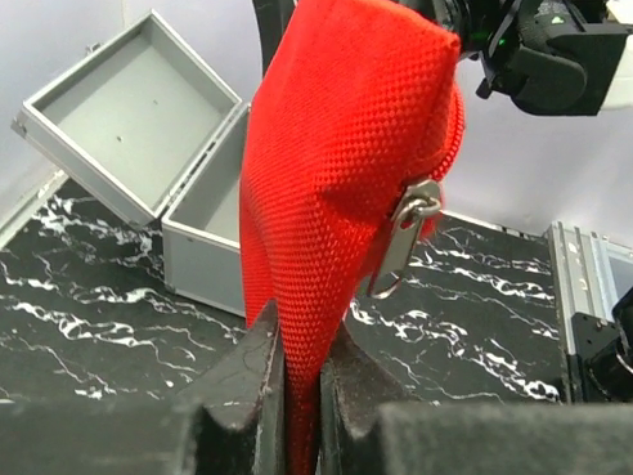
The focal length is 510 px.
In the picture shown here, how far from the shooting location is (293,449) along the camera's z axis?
0.100 meters

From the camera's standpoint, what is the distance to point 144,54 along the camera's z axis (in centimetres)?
64.8

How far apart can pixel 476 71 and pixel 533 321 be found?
350 mm

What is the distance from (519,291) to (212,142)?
1.539 feet

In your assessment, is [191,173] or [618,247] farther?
[618,247]

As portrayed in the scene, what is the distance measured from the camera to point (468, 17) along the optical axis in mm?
310

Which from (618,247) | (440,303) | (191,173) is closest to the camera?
(191,173)

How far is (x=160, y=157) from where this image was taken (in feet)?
1.943

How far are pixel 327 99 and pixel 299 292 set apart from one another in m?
0.037

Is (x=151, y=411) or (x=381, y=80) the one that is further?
(x=381, y=80)

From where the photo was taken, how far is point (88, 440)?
0.031m

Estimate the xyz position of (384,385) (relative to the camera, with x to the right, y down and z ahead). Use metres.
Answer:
(0.012, 0.025, 0.085)

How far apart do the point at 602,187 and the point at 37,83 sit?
32.20 inches

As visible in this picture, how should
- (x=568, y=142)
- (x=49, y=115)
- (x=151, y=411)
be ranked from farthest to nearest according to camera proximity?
1. (x=568, y=142)
2. (x=49, y=115)
3. (x=151, y=411)

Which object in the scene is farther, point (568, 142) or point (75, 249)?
point (568, 142)

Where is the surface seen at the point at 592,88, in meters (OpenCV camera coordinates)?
(0.178, -0.096, 0.327)

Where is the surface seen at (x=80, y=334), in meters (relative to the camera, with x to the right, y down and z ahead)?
(-0.256, 0.105, 0.538)

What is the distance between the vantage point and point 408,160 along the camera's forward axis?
0.082 metres

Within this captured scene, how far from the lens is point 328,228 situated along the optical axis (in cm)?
8.8

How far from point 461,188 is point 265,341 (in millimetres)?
768

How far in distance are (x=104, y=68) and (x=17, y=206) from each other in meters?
0.219

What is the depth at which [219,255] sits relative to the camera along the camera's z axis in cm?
52.8

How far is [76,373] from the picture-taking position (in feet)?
1.661
